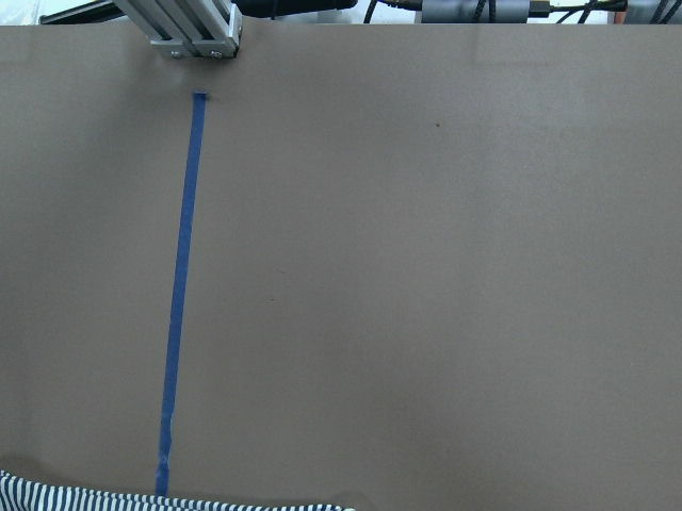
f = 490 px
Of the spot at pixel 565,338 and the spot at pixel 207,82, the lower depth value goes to the spot at pixel 565,338.
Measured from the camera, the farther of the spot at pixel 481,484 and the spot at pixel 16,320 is the spot at pixel 16,320.
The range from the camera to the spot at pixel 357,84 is thirty-seven centimetres.
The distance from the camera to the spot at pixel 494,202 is thirty-five centimetres.
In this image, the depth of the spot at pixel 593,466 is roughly thirty-three centimetres.
